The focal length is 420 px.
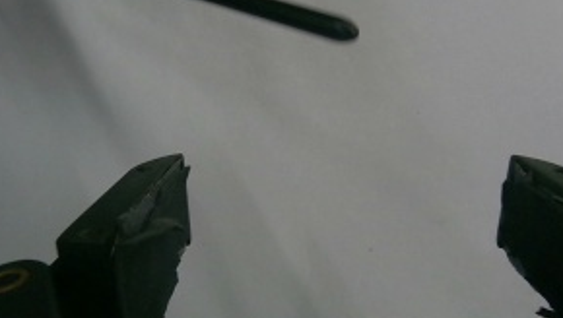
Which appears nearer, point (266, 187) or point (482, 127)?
point (266, 187)

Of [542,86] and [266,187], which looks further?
[542,86]

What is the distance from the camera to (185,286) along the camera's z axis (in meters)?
0.166

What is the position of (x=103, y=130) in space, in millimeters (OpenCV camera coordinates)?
(-76, -12, 184)

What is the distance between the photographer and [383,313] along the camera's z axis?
0.176 meters

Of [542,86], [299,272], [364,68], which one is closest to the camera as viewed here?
[299,272]

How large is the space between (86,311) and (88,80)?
14.7 centimetres

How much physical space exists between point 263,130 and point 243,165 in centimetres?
2.0

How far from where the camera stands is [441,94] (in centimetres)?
22.9

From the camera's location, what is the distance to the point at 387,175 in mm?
202

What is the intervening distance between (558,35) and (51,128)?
0.300 metres

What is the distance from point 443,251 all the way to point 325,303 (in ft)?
0.205

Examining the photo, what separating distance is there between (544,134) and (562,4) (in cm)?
11.5

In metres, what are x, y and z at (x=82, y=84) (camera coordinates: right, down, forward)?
(-0.087, -0.033, 0.190)

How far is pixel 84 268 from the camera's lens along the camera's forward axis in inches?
2.60

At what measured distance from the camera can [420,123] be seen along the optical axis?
218 millimetres

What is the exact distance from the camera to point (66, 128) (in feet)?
0.595

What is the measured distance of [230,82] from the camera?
0.205 metres

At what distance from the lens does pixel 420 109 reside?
22.1 centimetres

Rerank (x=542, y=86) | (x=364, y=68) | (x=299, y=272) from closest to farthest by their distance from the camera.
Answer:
(x=299, y=272) < (x=364, y=68) < (x=542, y=86)

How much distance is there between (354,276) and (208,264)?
0.062m

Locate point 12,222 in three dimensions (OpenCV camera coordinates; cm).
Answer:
(-10.1, 2.4, 16.4)
